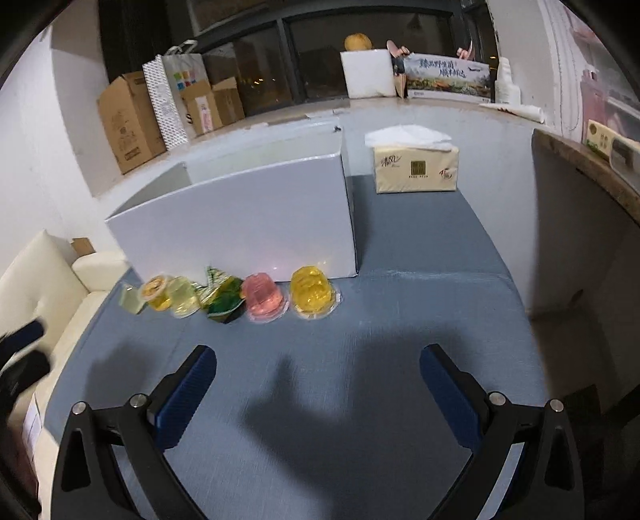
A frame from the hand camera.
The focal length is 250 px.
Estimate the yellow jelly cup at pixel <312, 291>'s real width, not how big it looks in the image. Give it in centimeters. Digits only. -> 3.7
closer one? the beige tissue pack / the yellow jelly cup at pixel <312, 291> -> yellow jelly cup
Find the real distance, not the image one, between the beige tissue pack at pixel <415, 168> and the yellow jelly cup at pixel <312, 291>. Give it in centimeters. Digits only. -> 25.4
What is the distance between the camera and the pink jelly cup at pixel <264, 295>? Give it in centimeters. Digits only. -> 21.3
